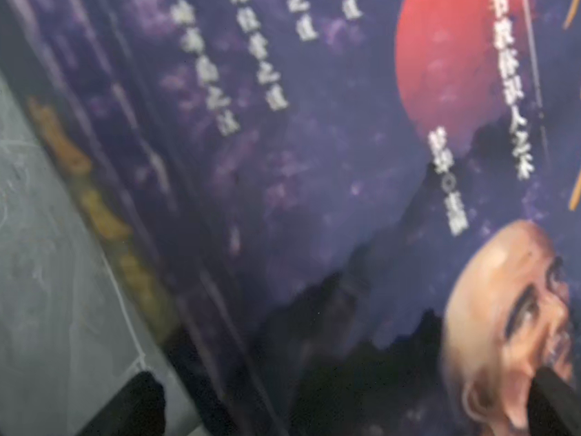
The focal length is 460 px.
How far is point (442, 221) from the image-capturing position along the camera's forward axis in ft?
0.293

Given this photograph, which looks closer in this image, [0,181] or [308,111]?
[308,111]

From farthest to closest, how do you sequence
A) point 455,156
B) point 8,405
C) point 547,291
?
point 8,405
point 547,291
point 455,156

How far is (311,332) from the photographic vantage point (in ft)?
0.264

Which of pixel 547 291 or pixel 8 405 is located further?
pixel 8 405

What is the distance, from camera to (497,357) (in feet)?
0.345

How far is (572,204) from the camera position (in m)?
0.108

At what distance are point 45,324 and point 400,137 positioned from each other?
0.574ft

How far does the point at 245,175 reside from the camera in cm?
6.8

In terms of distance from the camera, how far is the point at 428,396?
97mm

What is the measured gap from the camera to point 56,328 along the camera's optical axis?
0.206m

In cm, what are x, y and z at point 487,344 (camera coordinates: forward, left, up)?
(10.3, -4.3, -2.5)

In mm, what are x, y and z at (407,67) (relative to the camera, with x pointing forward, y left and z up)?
(77, -21, 25)

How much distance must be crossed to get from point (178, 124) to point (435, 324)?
6.2 cm

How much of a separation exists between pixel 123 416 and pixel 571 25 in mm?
115

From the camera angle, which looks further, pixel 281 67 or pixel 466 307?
pixel 466 307

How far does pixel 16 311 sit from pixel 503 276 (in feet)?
0.583

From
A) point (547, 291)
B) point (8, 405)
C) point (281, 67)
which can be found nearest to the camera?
point (281, 67)

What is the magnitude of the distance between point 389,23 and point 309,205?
31 millimetres

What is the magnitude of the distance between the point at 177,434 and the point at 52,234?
0.325ft

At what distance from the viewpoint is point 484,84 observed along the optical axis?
0.086 meters

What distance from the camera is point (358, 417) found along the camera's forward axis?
0.292 feet

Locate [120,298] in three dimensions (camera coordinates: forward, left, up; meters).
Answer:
(0.226, 0.073, -0.031)
